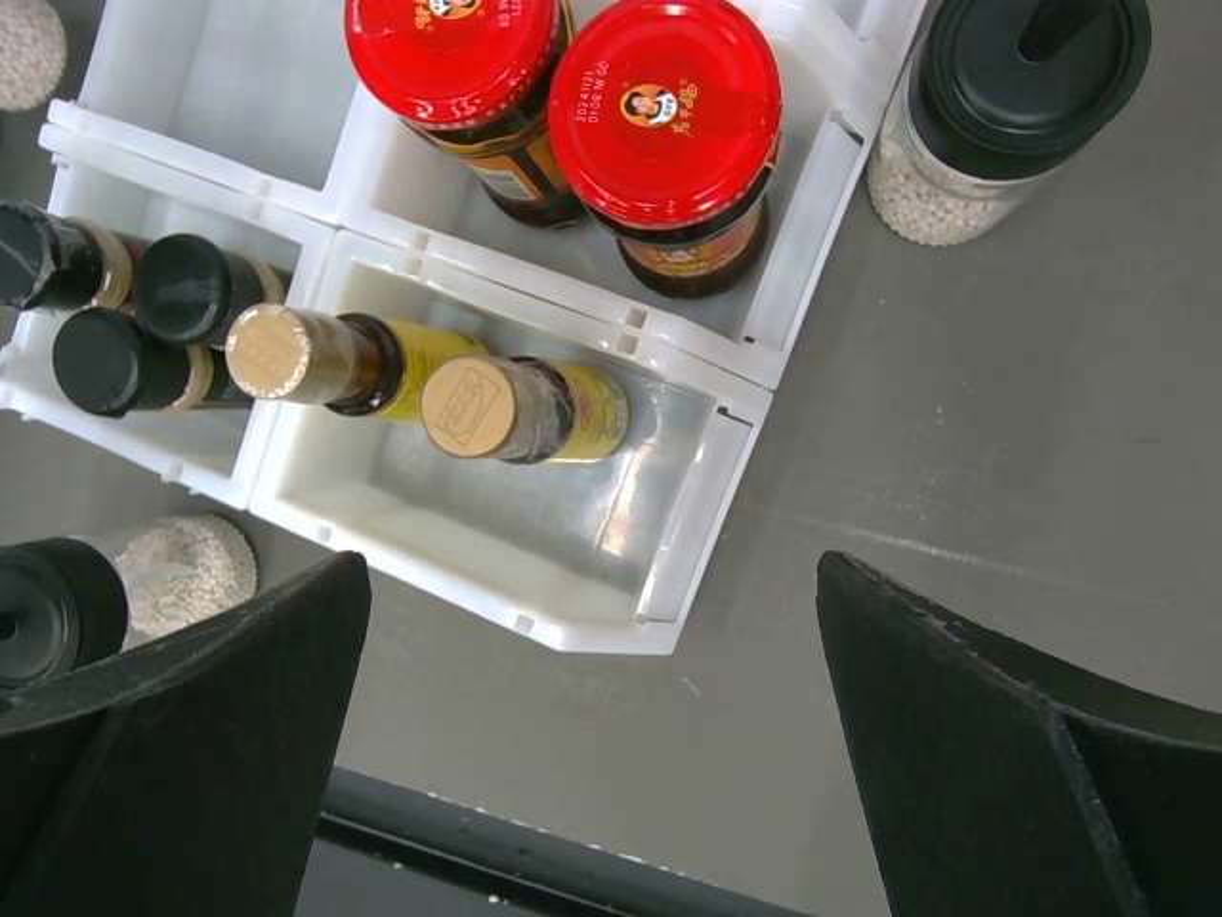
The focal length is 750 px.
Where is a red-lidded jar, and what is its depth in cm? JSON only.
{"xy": [663, 119], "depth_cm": 20.7}
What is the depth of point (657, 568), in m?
0.31
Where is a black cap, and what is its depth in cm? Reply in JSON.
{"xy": [1020, 81], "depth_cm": 21.7}
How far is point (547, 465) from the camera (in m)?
0.36
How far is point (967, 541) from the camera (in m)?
0.33
